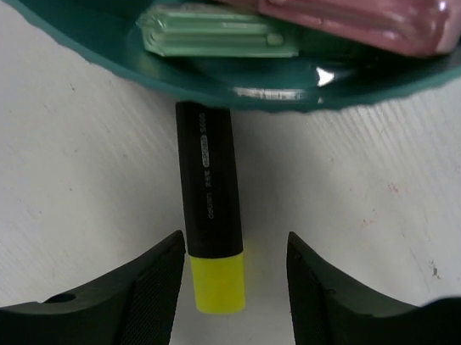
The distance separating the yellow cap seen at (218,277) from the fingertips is 2.7 centimetres.
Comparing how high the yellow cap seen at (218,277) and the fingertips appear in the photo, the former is lower.
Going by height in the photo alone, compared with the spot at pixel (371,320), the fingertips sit higher.
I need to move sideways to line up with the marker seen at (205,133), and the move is 1.3 centimetres left.
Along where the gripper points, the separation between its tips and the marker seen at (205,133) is 3.4 centimetres.
